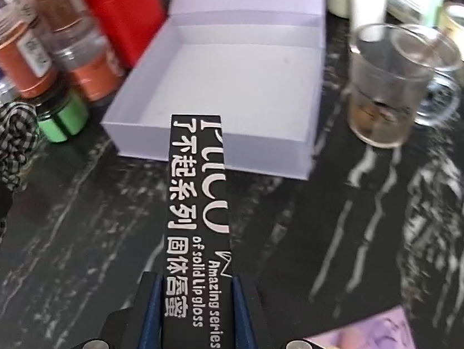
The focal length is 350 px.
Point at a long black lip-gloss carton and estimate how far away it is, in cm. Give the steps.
Position in the image: (197, 224)
Edge pixels: (165, 238), (230, 238)
Span in pixels = 230 - 165 = 65 px
Physical span ≈ 2.4 cm
Depth = focal length × physical span / span in pixels = 350 × 2.4 / 65 = 12.9 cm
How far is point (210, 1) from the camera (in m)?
0.439
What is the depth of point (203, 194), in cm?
14.1
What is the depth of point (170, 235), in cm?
13.0
